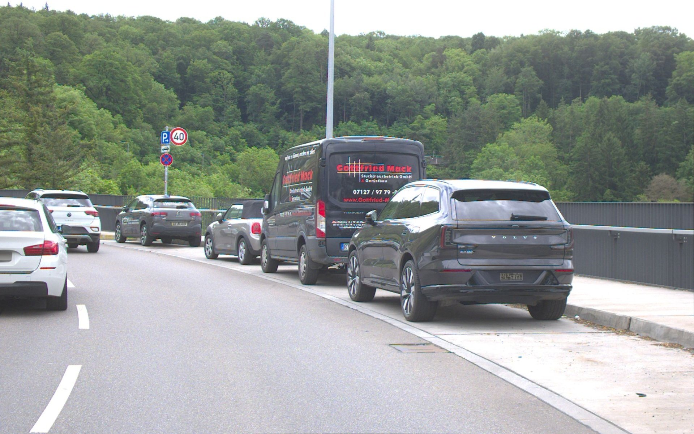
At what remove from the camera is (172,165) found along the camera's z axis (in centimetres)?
4018

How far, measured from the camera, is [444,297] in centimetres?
1470

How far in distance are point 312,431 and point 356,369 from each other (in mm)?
2959

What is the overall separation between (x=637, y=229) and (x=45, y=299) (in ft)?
32.4

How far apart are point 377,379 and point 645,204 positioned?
34.8 ft

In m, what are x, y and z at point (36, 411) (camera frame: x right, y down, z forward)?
(-2.21, 1.41, 8.89)

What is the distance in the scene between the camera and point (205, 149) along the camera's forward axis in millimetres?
41212

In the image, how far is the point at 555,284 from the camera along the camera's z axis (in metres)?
14.5

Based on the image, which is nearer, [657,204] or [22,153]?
[657,204]

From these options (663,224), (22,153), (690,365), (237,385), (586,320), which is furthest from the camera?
(22,153)

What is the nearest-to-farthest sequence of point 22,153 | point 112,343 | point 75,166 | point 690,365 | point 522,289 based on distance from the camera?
point 690,365 < point 112,343 < point 522,289 < point 75,166 < point 22,153

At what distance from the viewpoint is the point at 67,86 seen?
6891 cm

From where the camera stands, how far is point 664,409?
909cm

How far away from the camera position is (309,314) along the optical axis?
16.0 meters

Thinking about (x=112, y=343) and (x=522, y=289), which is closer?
(x=112, y=343)

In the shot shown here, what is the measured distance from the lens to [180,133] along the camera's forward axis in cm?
4065

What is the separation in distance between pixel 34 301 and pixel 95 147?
180ft

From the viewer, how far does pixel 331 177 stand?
67.3 ft

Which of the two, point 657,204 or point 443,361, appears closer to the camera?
point 443,361

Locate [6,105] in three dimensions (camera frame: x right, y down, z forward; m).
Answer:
(-20.08, -6.34, 73.60)

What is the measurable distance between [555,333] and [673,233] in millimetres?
5211

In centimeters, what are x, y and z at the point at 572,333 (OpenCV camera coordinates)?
(263, 139, 1429)

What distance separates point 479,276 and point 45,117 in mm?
54089
